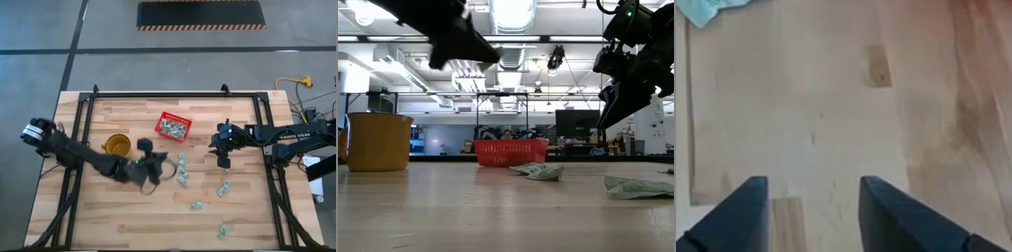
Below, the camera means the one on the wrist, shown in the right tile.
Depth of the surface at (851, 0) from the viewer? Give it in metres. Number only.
0.214

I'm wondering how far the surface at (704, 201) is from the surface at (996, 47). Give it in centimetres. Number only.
14.4

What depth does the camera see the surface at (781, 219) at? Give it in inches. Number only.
7.0

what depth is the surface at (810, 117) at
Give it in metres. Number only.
0.193

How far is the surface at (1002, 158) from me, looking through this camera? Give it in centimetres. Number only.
20.2

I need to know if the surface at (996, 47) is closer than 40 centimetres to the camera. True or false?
True.

